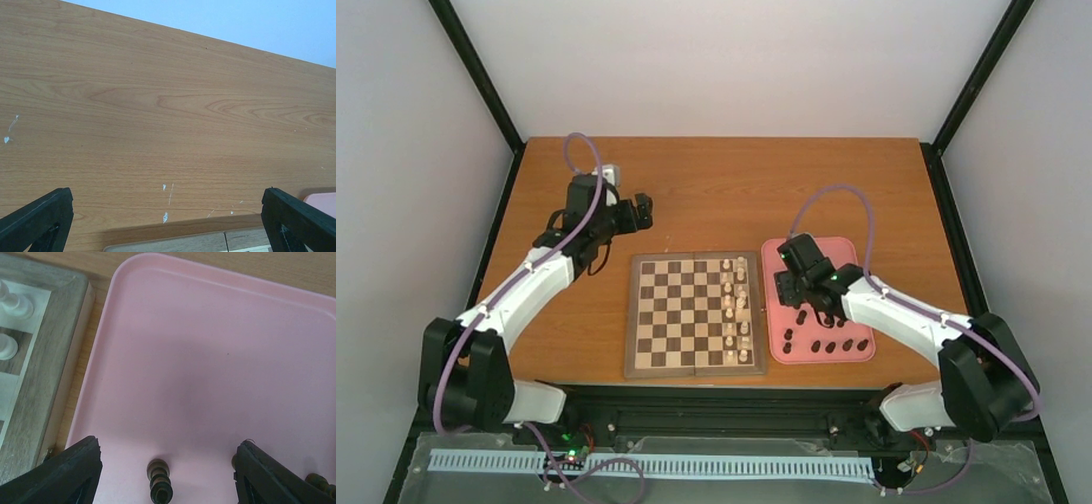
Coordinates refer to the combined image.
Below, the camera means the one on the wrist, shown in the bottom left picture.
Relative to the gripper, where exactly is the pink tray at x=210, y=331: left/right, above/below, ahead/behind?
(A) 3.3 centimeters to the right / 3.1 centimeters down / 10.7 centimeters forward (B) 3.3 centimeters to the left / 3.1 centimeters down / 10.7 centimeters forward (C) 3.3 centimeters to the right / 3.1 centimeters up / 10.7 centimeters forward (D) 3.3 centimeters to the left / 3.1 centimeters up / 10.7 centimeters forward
(C)
